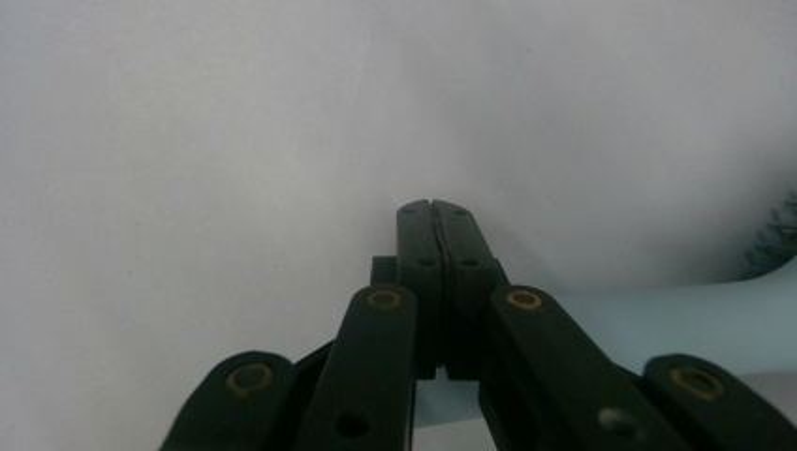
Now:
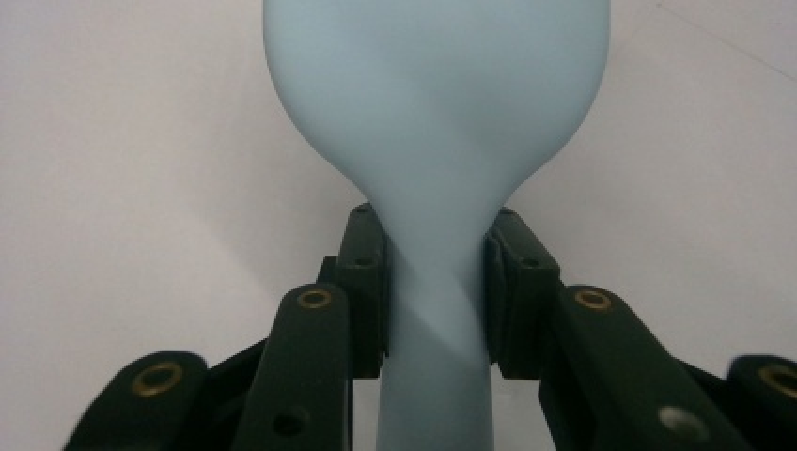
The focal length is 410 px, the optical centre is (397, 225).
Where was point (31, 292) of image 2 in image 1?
[103, 354]
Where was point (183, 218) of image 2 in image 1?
[298, 288]
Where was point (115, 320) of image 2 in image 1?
hidden
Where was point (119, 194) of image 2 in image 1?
[210, 236]
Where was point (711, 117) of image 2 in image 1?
out of view
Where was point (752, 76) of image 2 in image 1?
out of view
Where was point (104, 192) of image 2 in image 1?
[189, 230]
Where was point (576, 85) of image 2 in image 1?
moved
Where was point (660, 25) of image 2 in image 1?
out of view
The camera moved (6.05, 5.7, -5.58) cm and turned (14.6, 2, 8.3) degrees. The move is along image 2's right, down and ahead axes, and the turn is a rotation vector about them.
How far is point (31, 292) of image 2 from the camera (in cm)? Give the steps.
Same point in image 1: (103, 354)
Lens distortion: small
Without the rotation = (103, 354) rotated by (-14.6, -2, -8.3) degrees = (70, 540)
Disparity in y = 540 - 292 = 248 px
Pixels from centre = 540 - 225 = 315 px
Depth = (focal length × move down - pixels from centre × move ahead) / disparity = (410 × 5.7 - 315 × (-5.58)) / 248 = (2337 - (-1757.7)) / 248 = 4094.7 / 248 = 16.5 cm
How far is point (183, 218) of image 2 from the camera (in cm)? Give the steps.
Same point in image 1: (298, 288)
Lens distortion: small
Without the rotation = (298, 288) rotated by (-14.6, -2, -8.3) degrees = (293, 419)
Disparity in y = 419 - 218 = 201 px
Pixels from centre = 419 - 225 = 194 px
Depth = (focal length × move down - pixels from centre × move ahead) / disparity = (410 × 5.7 - 194 × (-5.58)) / 201 = (2337 - (-1082.52)) / 201 = 3419.52 / 201 = 17.0 cm
